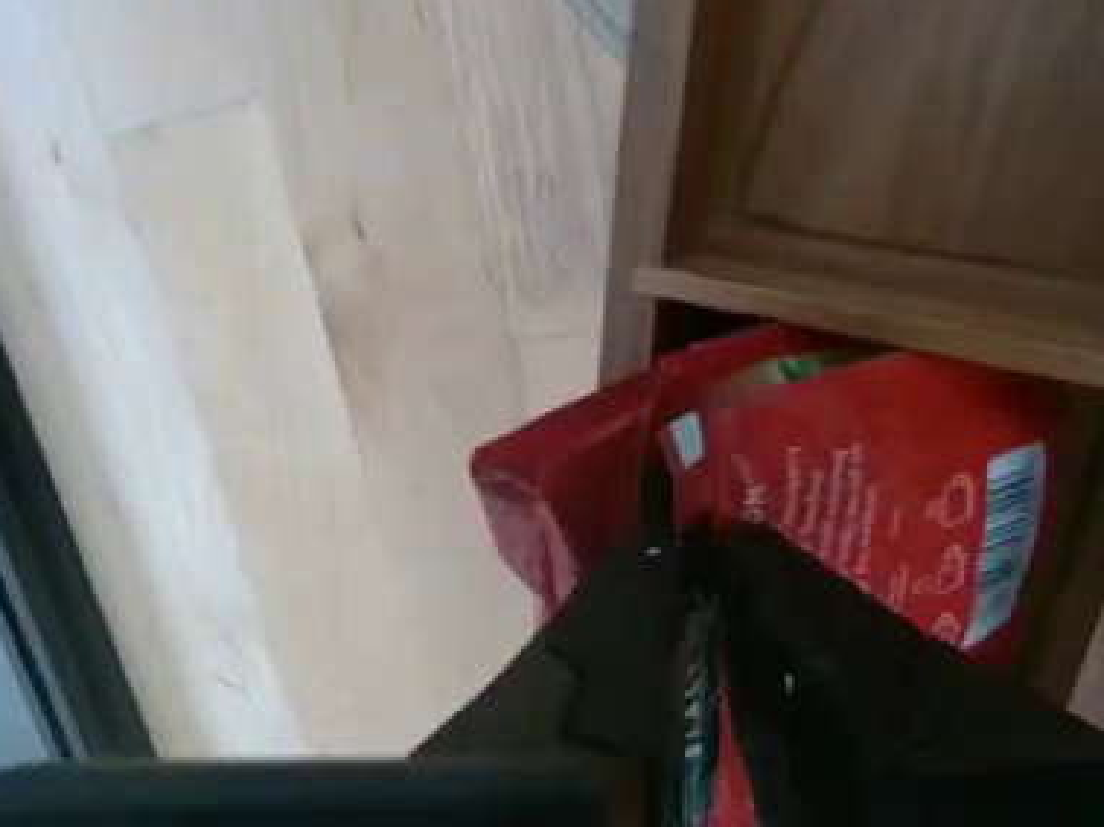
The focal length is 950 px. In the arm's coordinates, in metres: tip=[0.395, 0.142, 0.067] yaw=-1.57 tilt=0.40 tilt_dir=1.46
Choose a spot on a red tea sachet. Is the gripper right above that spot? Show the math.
Red tea sachet: pixel (869, 505)
Where the gripper would land: (803, 381)
Gap right in the image ≈ 0.019 m
Gap up in the image ≈ 0.002 m
Image right, in the arm's axes = (cos(yaw), sin(yaw)) = (cos(-1.57), sin(-1.57)) = (0.001, -1.000)
Image up, in the arm's axes = (-sin(yaw), cos(yaw)) = (1.000, 0.001)
Move = gap right * image right + gap up * image up = 0.019 * (0.001, -1.000) + 0.002 * (1.000, 0.001) = (0.002, -0.019) m
New position = tip + move = (0.395, 0.142) + (0.002, -0.019) = (0.397, 0.123) m
Length of the move = sqrt(0.002^2 + (-0.019)^2) = 0.019 m
Lined up (within 0.02 m)? 0.019 < 0.02, so yes
